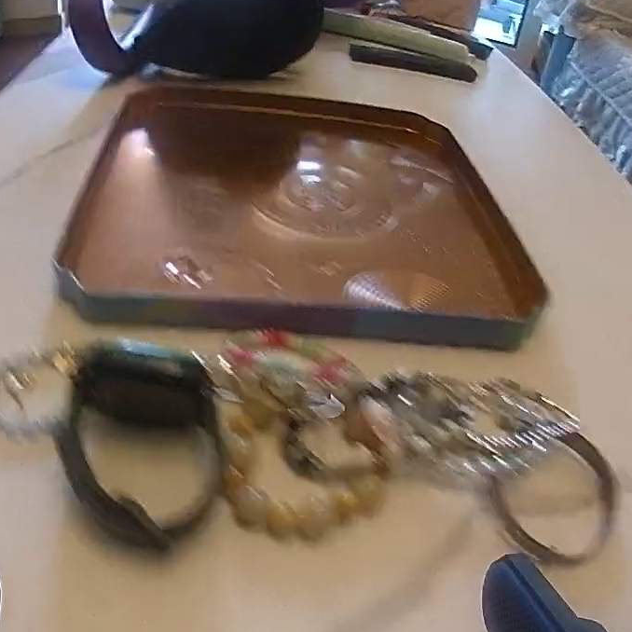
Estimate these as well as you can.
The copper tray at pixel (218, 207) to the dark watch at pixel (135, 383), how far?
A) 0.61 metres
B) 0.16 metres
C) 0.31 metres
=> B
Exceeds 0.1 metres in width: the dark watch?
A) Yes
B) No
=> B
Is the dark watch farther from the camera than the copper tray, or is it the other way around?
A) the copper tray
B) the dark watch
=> A
